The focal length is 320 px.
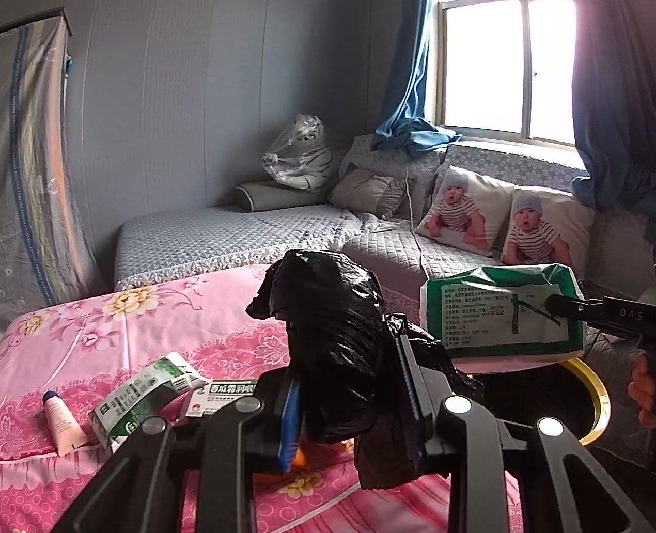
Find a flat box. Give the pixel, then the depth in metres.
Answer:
(219,390), 0.348 metres

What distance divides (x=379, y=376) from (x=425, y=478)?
0.766 ft

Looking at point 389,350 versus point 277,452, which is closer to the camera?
point 277,452

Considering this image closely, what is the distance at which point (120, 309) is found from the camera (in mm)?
537

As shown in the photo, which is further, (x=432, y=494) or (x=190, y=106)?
(x=190, y=106)

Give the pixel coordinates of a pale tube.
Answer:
(62, 423)

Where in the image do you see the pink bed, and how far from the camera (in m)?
[146,320], 0.512 m

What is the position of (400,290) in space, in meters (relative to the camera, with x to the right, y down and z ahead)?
(0.260, 0.087, 1.129)

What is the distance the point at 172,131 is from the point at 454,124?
1921mm

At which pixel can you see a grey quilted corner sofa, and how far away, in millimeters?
(230, 237), 1385 millimeters

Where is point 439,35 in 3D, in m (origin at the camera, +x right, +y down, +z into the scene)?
(0.798, -1.739, 1.806)

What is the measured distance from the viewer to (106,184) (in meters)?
1.51

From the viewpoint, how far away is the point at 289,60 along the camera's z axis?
1.92m

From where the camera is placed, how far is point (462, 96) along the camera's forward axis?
1.89 m

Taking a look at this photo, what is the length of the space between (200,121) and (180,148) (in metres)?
0.21

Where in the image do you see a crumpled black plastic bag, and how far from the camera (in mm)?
(338, 335), 103 mm

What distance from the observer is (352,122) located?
2399 mm

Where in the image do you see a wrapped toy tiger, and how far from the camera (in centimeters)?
(296, 155), 196.5 centimeters

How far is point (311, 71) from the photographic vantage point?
2043mm

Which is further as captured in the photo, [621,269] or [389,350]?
[621,269]

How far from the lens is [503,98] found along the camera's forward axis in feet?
5.37

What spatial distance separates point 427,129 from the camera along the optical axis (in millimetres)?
1784

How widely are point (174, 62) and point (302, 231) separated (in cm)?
137.4
